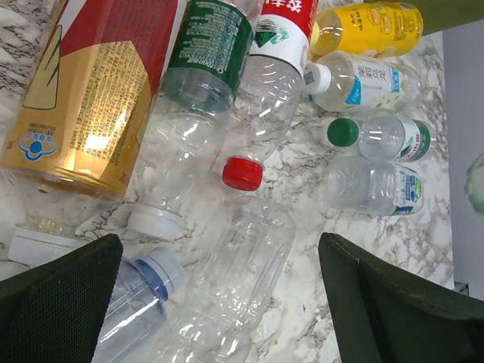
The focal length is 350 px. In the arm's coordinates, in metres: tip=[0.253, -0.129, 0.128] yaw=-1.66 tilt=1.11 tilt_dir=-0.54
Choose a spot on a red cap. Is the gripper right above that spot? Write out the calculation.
Red cap: at (243, 170)
Where the gripper would land: (107, 232)
Error right in the image ≈ 0.091 m
Error up in the image ≈ 0.046 m
Image right, in the arm's axes = (cos(yaw), sin(yaw)) = (cos(-1.66), sin(-1.66)) = (-0.089, -0.996)
Image up, in the arm's axes = (-sin(yaw), cos(yaw)) = (0.996, -0.089)
Move = error right · image right + error up · image up = 0.091 · (-0.089, -0.996) + 0.046 · (0.996, -0.089) = (0.038, -0.095) m
New position = tip + move = (0.253, -0.129) + (0.038, -0.095) = (0.291, -0.224) m
Distance to move = √(0.038² + (-0.095)²) = 0.102 m
Lined up (within 0.02 m)? 0.102 ≥ 0.02, so no
